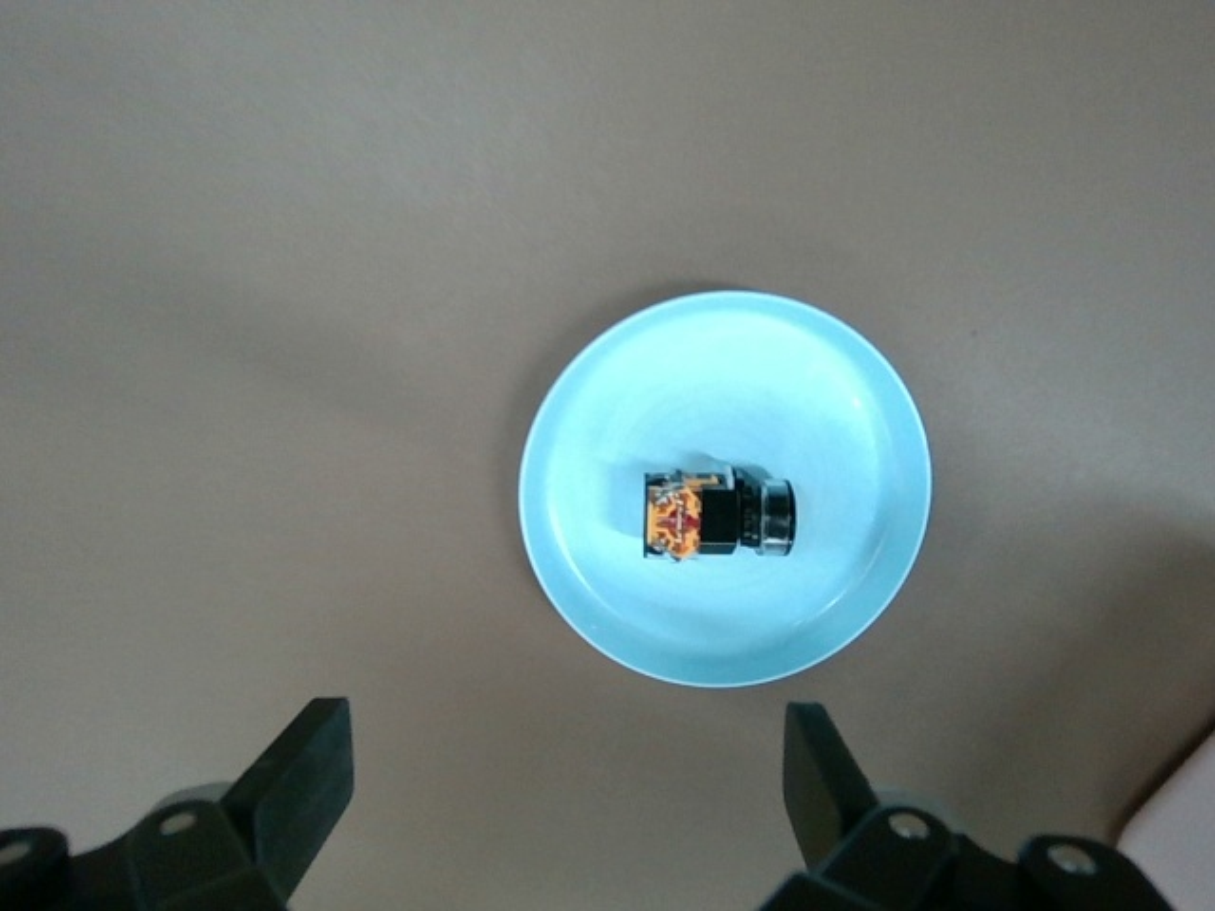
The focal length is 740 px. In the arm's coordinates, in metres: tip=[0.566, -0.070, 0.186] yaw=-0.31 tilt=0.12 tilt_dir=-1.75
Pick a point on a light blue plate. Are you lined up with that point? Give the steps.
Light blue plate: pixel (735, 378)
Where the gripper would land: (585, 514)
Offset right in the picture ≈ 0.070 m
Offset up in the picture ≈ 0.063 m
Picture right, in the arm's axes = (cos(yaw), sin(yaw)) = (cos(-0.31), sin(-0.31)) = (0.952, -0.305)
Picture up, in the arm's axes = (-sin(yaw), cos(yaw)) = (0.305, 0.952)
Move = offset right × picture right + offset up × picture up = 0.070 × (0.952, -0.305) + 0.063 × (0.305, 0.952) = (0.086, 0.039) m
New position = tip + move = (0.566, -0.070) + (0.086, 0.039) = (0.652, -0.031) m
Length of the move = √(0.086² + 0.039²) = 0.094 m
Lined up (within 0.02 m)? 0.094 ≥ 0.02, so no
